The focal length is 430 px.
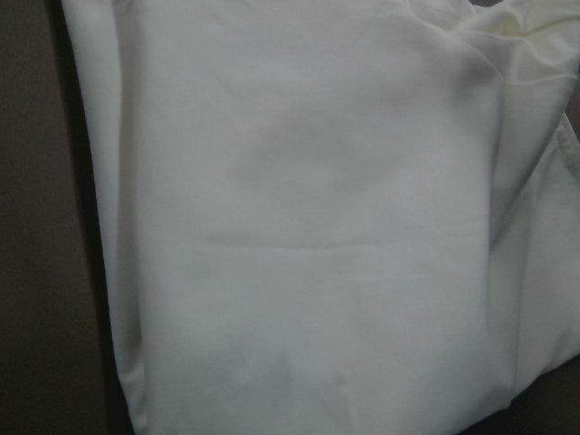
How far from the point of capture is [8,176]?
146mm

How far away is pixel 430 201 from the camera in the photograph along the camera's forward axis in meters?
0.209

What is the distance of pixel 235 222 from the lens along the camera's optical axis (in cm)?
17.3

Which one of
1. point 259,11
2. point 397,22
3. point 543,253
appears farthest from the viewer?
point 543,253

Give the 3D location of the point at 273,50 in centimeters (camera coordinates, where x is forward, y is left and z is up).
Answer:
(18.6, 0.7, 7.1)

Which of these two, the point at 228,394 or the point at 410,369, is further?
the point at 410,369

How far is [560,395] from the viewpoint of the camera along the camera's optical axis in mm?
265

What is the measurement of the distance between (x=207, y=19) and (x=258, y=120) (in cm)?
4.6

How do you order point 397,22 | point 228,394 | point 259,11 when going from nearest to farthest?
1. point 228,394
2. point 259,11
3. point 397,22

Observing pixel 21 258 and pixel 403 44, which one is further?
pixel 403 44

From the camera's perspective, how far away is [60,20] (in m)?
0.165

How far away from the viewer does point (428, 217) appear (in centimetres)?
20.7

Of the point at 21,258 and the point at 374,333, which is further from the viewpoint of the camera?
the point at 374,333

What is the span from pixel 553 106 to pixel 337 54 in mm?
137

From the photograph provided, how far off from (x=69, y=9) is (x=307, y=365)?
0.163 m

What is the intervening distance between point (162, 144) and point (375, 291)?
10.9 cm

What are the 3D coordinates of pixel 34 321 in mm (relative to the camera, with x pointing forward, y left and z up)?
(142, 84, -34)

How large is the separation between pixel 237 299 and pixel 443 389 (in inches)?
4.21

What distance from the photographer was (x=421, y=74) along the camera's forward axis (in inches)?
8.47

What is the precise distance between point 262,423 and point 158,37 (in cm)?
15.5

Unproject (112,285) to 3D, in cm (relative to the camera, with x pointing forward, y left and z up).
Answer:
(15.1, 6.2, -2.4)

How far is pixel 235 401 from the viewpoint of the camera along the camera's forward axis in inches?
6.33

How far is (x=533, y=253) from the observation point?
276mm
